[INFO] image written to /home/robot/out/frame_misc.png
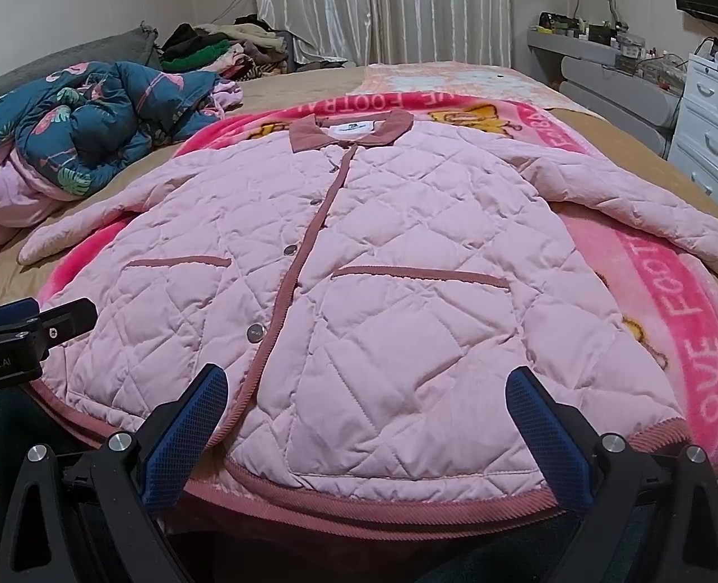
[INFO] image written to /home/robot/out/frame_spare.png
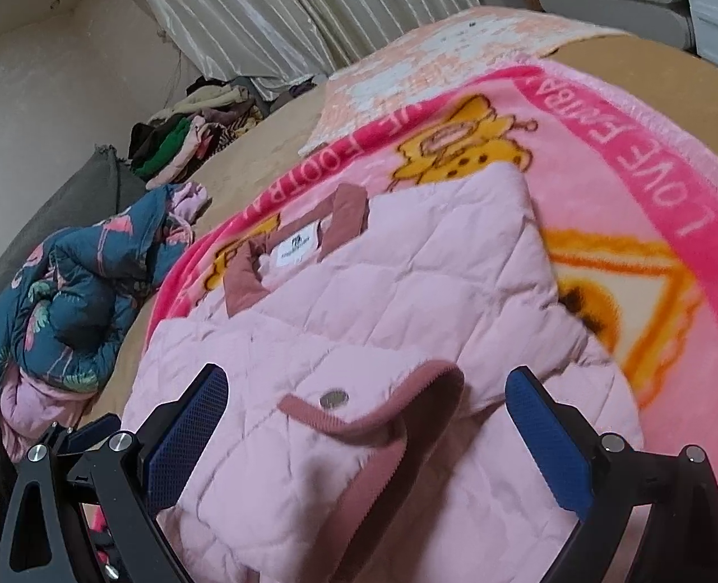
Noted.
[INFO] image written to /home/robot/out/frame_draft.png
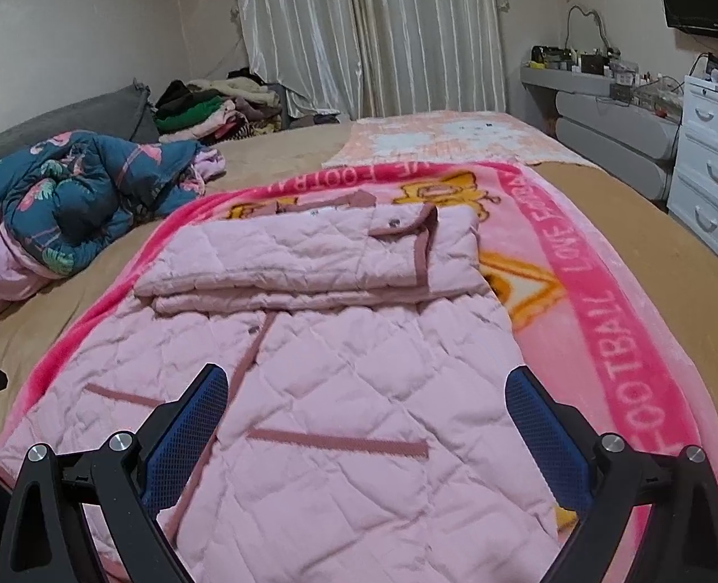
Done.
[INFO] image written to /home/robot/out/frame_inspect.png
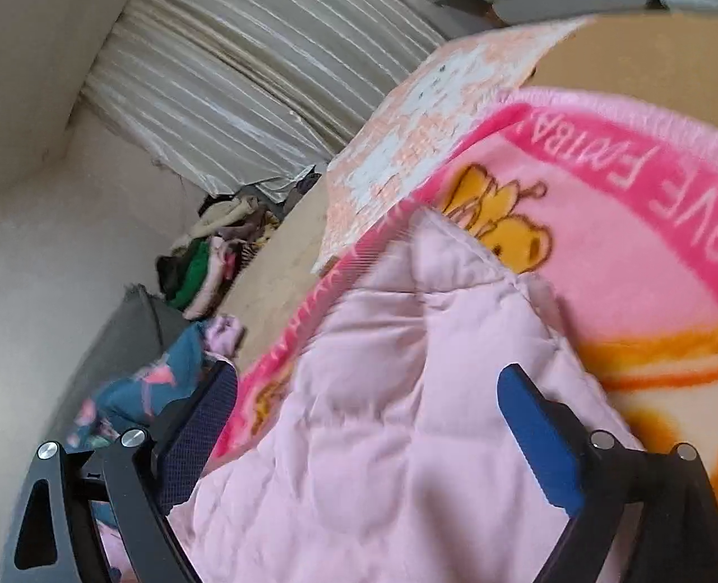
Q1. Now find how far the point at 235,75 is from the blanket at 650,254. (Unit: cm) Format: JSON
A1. {"estimate_cm": 265.3}

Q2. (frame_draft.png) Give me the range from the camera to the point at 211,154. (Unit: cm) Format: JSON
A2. {"estimate_cm": 113.8}

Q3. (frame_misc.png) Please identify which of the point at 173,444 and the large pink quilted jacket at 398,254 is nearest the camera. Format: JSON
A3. {"estimate": "point at 173,444"}

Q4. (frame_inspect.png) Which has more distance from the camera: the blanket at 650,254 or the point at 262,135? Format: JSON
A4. {"estimate": "point at 262,135"}

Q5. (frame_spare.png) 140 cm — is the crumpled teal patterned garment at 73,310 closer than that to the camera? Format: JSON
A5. {"estimate": true}

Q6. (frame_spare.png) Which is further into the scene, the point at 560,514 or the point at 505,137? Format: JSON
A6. {"estimate": "point at 505,137"}

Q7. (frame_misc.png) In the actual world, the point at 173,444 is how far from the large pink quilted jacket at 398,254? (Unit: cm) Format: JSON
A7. {"estimate_cm": 24.7}

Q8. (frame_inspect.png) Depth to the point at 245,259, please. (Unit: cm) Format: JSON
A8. {"estimate_cm": 207.5}

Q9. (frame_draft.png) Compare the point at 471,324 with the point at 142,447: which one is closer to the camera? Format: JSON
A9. {"estimate": "point at 142,447"}

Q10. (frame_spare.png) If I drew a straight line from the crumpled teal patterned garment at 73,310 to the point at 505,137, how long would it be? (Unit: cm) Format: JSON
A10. {"estimate_cm": 105.8}

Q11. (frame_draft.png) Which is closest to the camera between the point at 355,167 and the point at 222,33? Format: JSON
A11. {"estimate": "point at 355,167"}

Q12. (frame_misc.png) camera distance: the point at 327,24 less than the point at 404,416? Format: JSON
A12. {"estimate": false}

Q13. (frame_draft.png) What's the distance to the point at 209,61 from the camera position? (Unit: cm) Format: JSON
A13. {"estimate_cm": 235.5}

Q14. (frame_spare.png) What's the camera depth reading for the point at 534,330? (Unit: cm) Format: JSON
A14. {"estimate_cm": 18.8}

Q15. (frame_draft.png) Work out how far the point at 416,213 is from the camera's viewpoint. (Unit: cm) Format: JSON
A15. {"estimate_cm": 41.6}

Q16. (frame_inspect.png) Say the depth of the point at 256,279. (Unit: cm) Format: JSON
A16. {"estimate_cm": 145.2}

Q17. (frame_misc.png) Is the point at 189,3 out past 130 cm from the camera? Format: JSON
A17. {"estimate": true}

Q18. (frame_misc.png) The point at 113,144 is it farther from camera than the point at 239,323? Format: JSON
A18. {"estimate": true}

